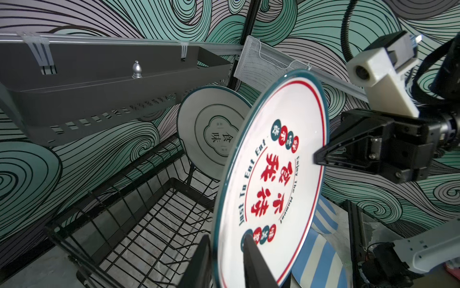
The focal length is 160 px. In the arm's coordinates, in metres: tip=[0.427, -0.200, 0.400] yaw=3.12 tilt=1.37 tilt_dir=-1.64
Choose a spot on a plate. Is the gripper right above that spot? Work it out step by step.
Plate: pixel (214, 109)
Spot straight below the gripper: (227, 238)
Offset right in the picture ~ -0.013 m
Offset up in the picture ~ 0.244 m
Picture right, in the arm's axes = (cos(yaw), sin(yaw)) = (cos(3.12), sin(3.12)) = (-1.000, 0.022)
Picture up, in the arm's axes = (-sin(yaw), cos(yaw)) = (-0.022, -1.000)
Move = offset right * picture right + offset up * picture up = -0.013 * (-1.000, 0.022) + 0.244 * (-0.022, -1.000) = (0.008, -0.244) m
Goal = tip + move = (0.427, -0.200) + (0.008, -0.244) = (0.435, -0.444) m
Length of the move = sqrt(0.008**2 + (-0.244)**2) = 0.244 m
Lined up (within 0.02 m)? 0.244 >= 0.02, so no
